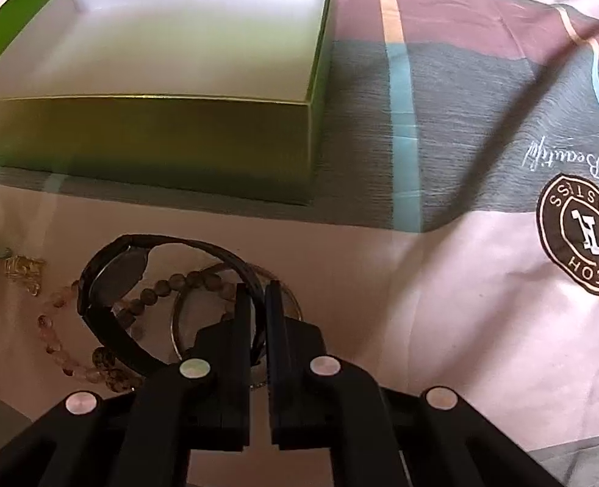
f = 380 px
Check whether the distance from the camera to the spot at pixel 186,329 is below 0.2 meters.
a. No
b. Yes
b. Yes
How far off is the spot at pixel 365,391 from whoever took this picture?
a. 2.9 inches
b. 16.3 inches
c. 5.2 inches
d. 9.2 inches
a. 2.9 inches
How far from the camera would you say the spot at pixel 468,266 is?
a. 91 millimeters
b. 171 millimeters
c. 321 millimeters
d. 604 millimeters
b. 171 millimeters
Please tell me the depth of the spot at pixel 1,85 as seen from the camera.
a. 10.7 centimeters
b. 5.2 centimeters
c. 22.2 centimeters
c. 22.2 centimeters
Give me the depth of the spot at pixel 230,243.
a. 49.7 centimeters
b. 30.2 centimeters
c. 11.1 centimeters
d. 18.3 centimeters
d. 18.3 centimeters
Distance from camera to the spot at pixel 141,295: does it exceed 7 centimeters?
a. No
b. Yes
b. Yes
